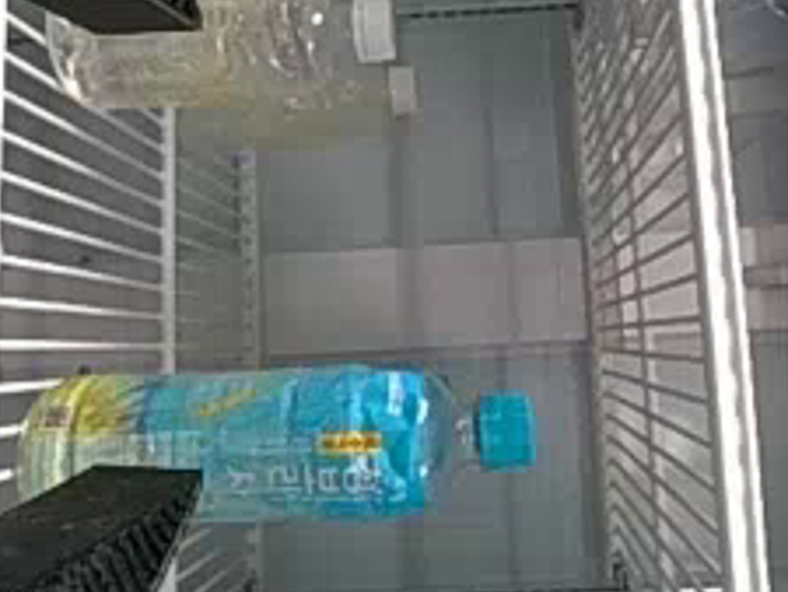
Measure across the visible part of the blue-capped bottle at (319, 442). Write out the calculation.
Actual size ~ 20.3 cm
Endpoints: (21, 451), (532, 436)
Apparent size = sqrt((532 - 21)**2 + (451 - 436)**2) = 511 px
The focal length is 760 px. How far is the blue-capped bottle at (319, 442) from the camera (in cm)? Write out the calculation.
Distance = focal length * actual size / apparent size = 760 * 20.3 / 511 = 30.2 cm
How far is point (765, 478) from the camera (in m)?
0.605
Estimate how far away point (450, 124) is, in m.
0.647
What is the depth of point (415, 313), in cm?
61.6
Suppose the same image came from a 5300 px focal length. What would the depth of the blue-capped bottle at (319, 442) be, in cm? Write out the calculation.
Distance = focal length * actual size / apparent size = 5300 * 20.3 / 511 = 210.5 cm
